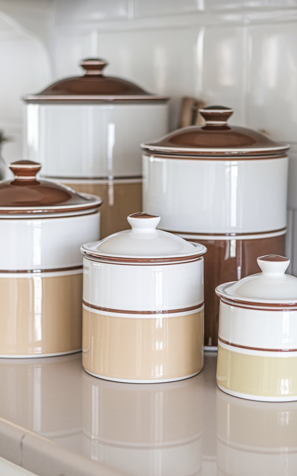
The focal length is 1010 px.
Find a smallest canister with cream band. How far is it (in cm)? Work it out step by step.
Pixel: (143, 304)
Edges: (142, 382), (143, 213)
Span in pixels = √((143 - 142)² + (382 - 213)²) = 169 px
Real span ≈ 15.8 cm
Distance from the camera = focal length × real span / span in pixels = 1010 × 15.8 / 169 = 94.4 cm
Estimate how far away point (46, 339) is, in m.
1.021
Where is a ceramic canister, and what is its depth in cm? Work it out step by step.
Pixel: (220, 197)
Edges: (201, 110), (216, 344)
Span in pixels = √((216 - 201)² + (344 - 110)²) = 234 px
Real span ≈ 23.8 cm
Distance from the camera = focal length × real span / span in pixels = 1010 × 23.8 / 234 = 102.7 cm
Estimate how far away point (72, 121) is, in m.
1.155
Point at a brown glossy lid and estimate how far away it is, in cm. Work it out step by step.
Pixel: (215, 138)
Edges: (142, 144), (288, 145)
Span in pixels = √((288 - 142)² + (145 - 144)²) = 146 px
Real span ≈ 14.8 cm
Distance from the camera = focal length × real span / span in pixels = 1010 × 14.8 / 146 = 102.4 cm
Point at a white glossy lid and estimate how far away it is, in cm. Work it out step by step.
Pixel: (143, 244)
Edges: (83, 244), (206, 248)
Span in pixels = √((206 - 83)² + (248 - 244)²) = 123 px
Real span ≈ 11.6 cm
Distance from the camera = focal length × real span / span in pixels = 1010 × 11.6 / 123 = 95.3 cm
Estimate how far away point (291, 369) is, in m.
0.898
